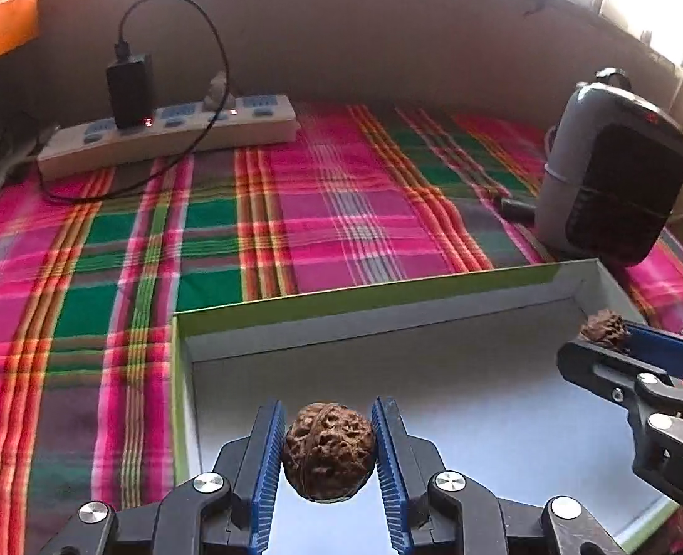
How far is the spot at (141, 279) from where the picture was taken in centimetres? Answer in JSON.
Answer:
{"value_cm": 20.4}
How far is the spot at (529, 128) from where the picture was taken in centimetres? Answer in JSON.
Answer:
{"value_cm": 49.0}
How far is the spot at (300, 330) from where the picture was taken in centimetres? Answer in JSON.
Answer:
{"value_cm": 17.4}
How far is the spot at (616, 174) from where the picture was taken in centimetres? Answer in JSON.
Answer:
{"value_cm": 20.6}
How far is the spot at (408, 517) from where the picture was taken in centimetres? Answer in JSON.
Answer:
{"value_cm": 6.5}
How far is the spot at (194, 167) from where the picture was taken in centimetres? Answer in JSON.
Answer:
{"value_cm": 30.2}
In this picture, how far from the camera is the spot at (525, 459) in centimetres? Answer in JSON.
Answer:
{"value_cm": 14.8}
